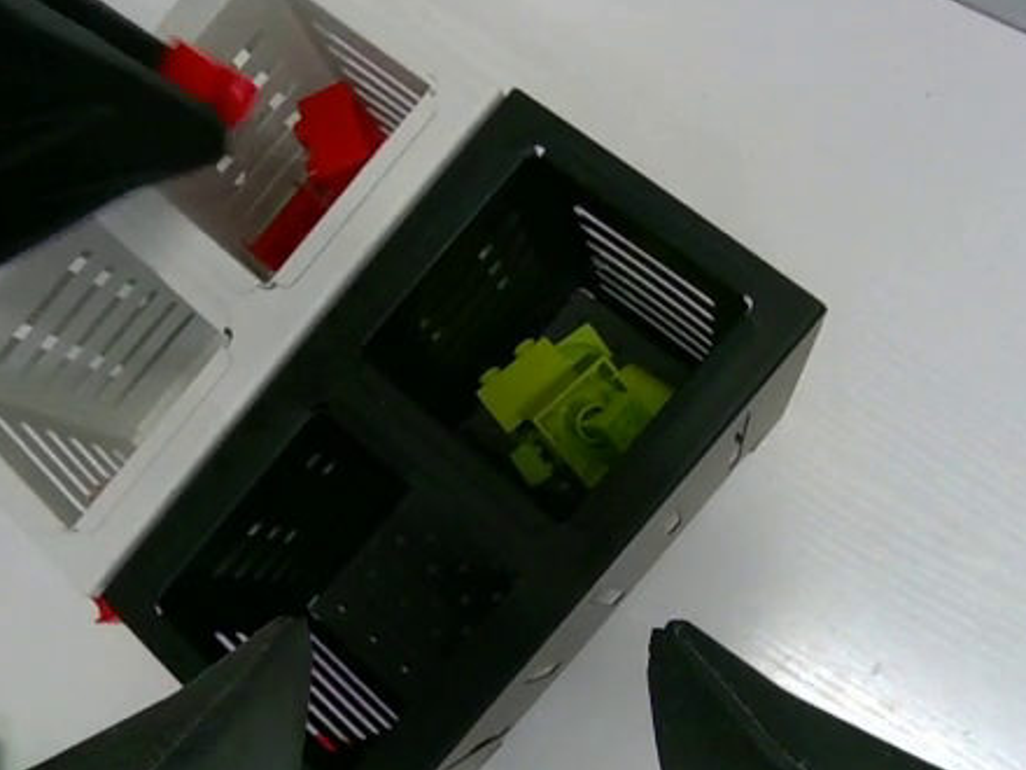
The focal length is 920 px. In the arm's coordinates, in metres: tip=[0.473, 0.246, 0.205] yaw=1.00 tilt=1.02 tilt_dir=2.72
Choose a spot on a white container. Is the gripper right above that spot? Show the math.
White container: pixel (101, 360)
Where the gripper would land: (562, 641)
Gap right in the picture ≈ -0.180 m
Gap up in the picture ≈ 0.104 m
Picture right, in the arm's axes = (cos(yaw), sin(yaw)) = (cos(1.00), sin(1.00)) = (0.540, 0.841)
Picture up, in the arm's axes = (-sin(yaw), cos(yaw)) = (-0.841, 0.540)
Move = gap right × picture right + gap up × picture up = -0.180 × (0.540, 0.841) + 0.104 × (-0.841, 0.540) = (-0.185, -0.095) m
Target = tip + move = (0.473, 0.246) + (-0.185, -0.095) = (0.288, 0.151) m
Distance to move = √((-0.185)² + (-0.095)²) = 0.208 m
Lined up (within 0.02 m)? 0.208 ≥ 0.02, so no
